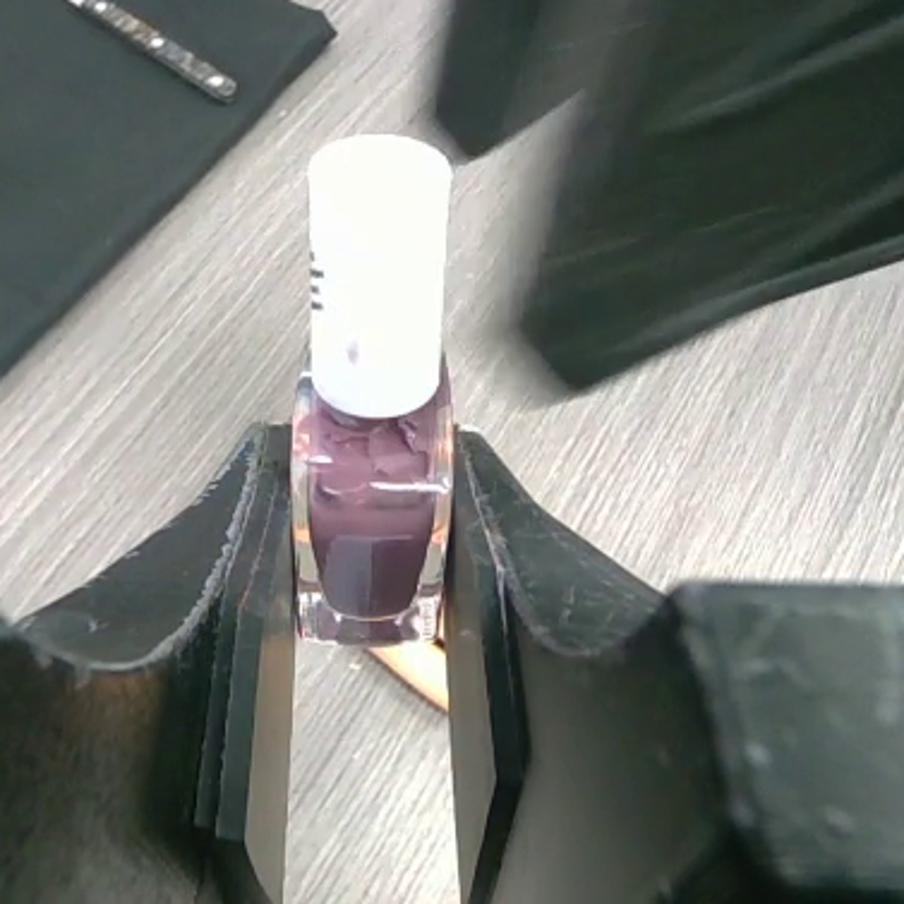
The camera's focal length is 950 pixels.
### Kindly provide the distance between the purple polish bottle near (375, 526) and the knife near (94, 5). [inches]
19.1

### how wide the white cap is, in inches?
0.6

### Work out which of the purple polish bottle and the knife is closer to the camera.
purple polish bottle

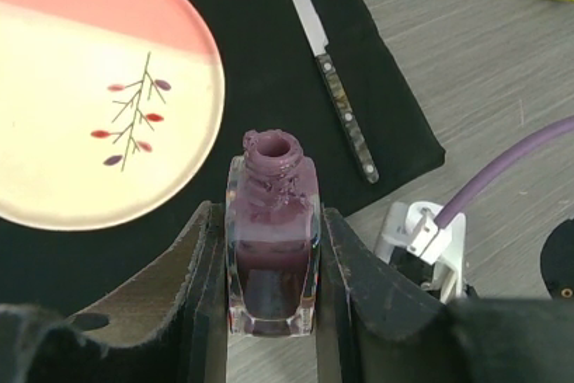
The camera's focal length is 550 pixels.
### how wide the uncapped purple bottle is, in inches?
0.8

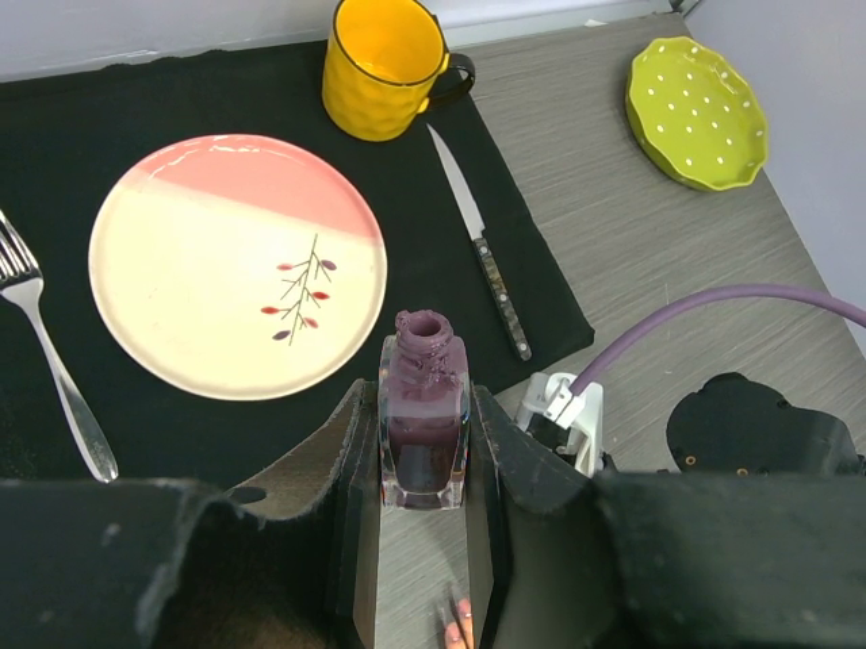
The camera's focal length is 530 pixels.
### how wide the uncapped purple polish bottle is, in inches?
0.8

